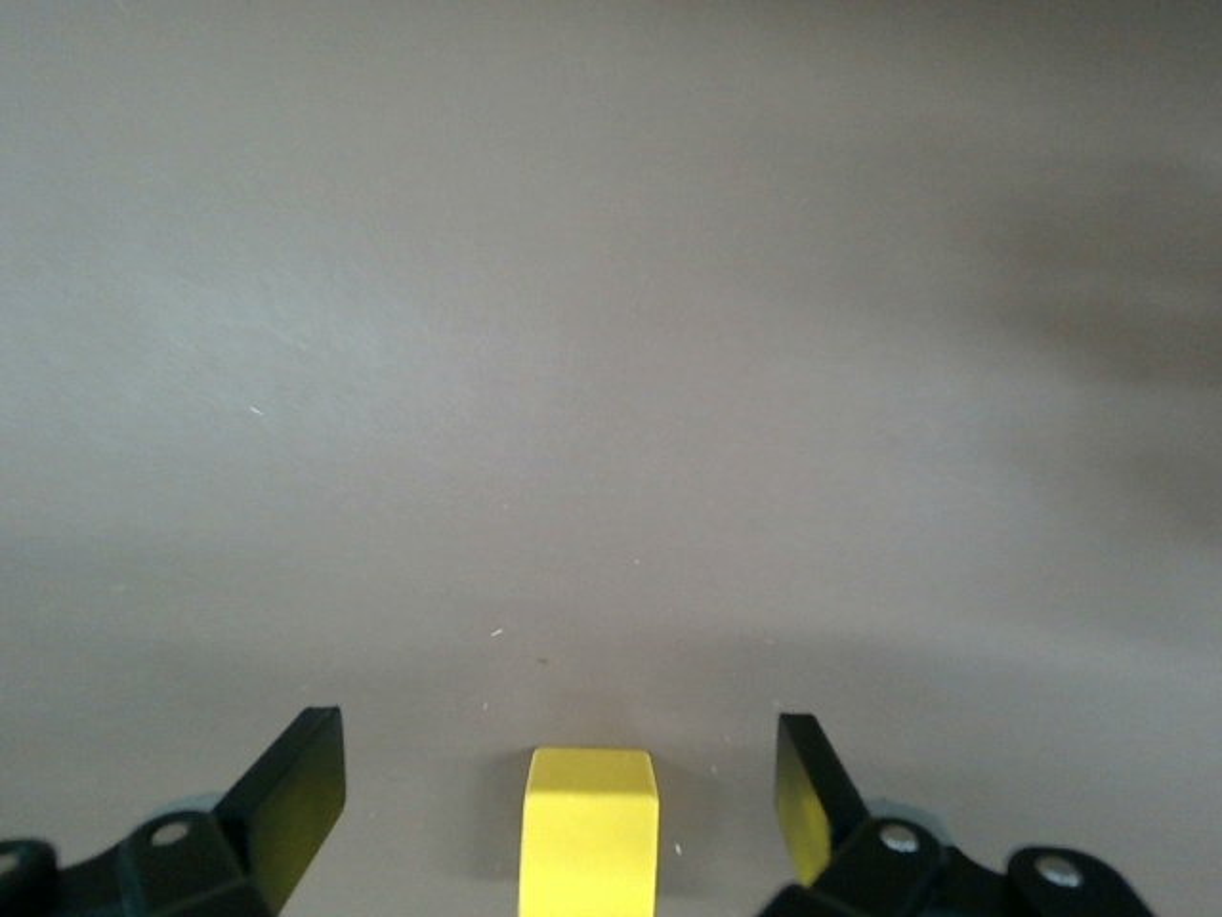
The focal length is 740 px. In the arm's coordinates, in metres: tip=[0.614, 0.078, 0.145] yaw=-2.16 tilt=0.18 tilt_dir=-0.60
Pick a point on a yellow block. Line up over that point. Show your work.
Yellow block: at (592, 797)
Going straight down, the gripper lands at: (587, 624)
Offset right in the image ≈ 0.003 m
Offset up in the image ≈ -0.056 m
Image right, in the arm's axes = (cos(yaw), sin(yaw)) = (cos(-2.16), sin(-2.16)) = (-0.556, -0.831)
Image up, in the arm's axes = (-sin(yaw), cos(yaw)) = (0.831, -0.556)
Move = offset right · image right + offset up · image up = 0.003 · (-0.556, -0.831) + (-0.056) · (0.831, -0.556) = (-0.048, 0.029) m
New position = tip + move = (0.614, 0.078) + (-0.048, 0.029) = (0.566, 0.107) m
Distance to move = √((-0.048)² + 0.029²) = 0.056 m
Lined up already (within 0.02 m)? 0.056 ≥ 0.02, so no
